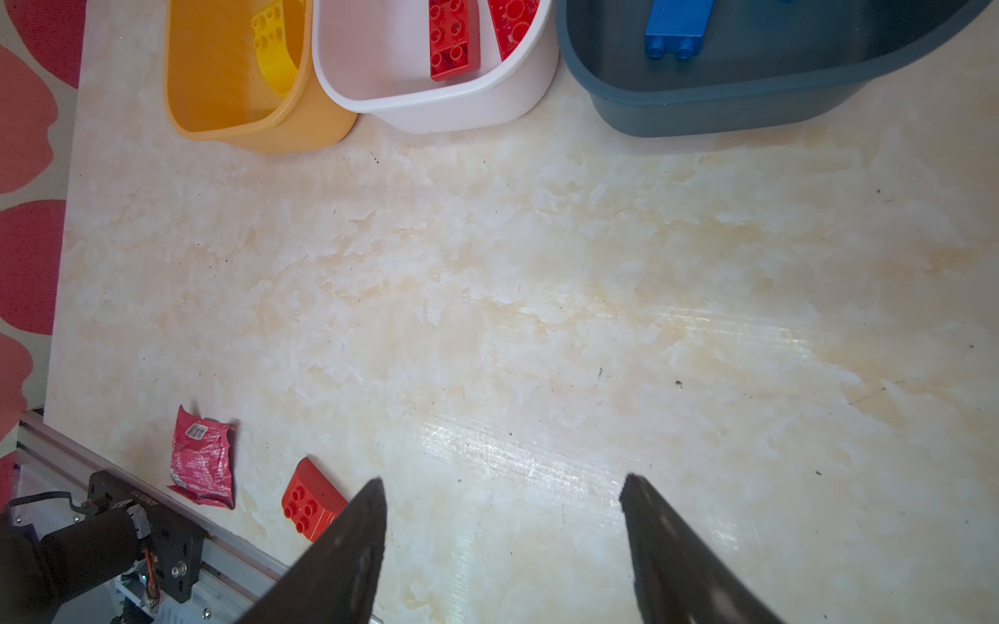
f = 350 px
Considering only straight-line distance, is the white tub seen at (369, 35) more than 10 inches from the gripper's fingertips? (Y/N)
Y
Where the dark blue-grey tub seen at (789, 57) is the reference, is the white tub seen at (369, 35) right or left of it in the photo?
left
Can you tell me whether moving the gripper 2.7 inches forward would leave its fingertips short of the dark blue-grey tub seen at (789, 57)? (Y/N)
Y
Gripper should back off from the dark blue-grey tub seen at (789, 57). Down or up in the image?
down
